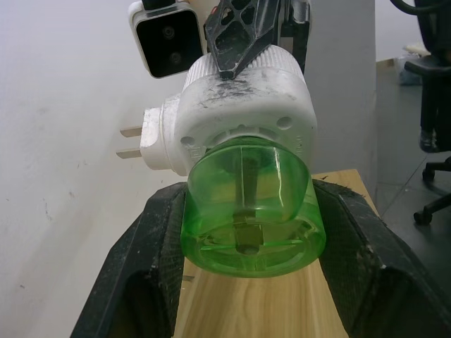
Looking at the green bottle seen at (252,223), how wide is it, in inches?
1.5 in

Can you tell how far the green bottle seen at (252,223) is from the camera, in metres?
0.074 m

